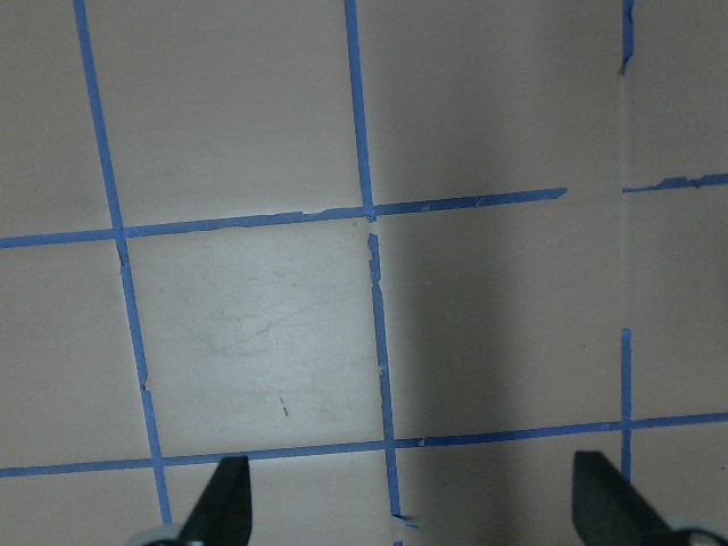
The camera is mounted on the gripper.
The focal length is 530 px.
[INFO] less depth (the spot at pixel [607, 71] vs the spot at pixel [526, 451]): The spot at pixel [607, 71]
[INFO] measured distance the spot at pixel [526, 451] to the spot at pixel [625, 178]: 287 millimeters
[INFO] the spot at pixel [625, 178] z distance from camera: 488 millimeters
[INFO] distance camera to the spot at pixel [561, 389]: 534 millimeters
